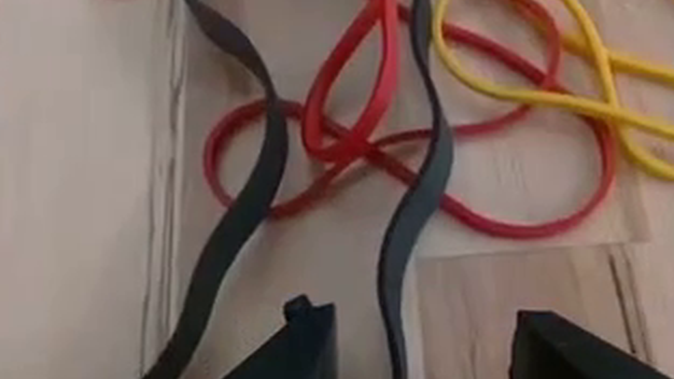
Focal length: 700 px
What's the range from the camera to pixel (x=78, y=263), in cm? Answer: 13.2
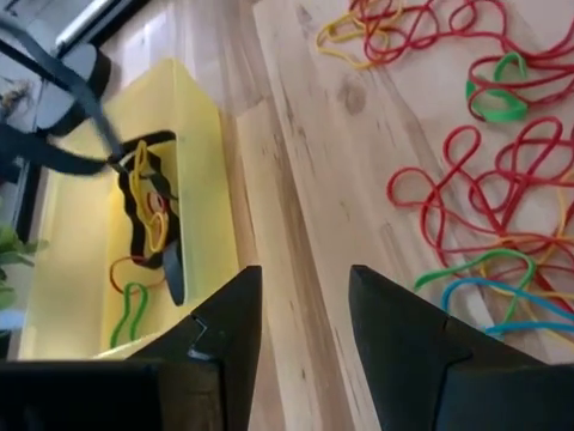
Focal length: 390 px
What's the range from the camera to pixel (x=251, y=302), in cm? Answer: 8.2
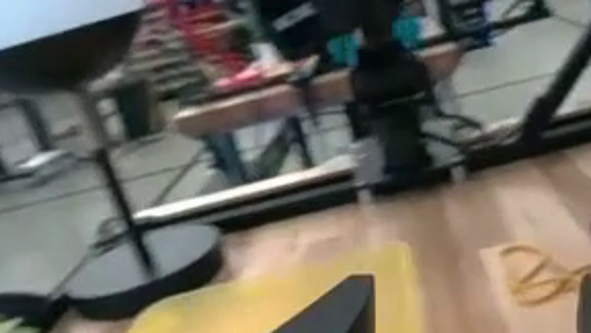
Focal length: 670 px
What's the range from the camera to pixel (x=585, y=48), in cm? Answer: 67.6
